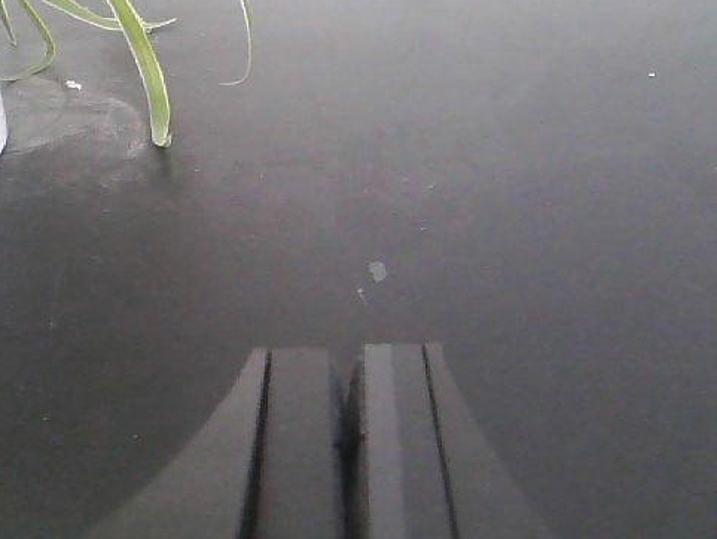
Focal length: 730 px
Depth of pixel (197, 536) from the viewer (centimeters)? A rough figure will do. 8 centimeters
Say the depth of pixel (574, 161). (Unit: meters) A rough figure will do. 0.41 meters
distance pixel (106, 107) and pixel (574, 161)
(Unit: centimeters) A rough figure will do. 30 centimeters
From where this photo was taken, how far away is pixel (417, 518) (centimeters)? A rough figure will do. 8 centimeters
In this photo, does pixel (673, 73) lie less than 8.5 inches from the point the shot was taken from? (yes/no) no
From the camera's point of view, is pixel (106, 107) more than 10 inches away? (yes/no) yes
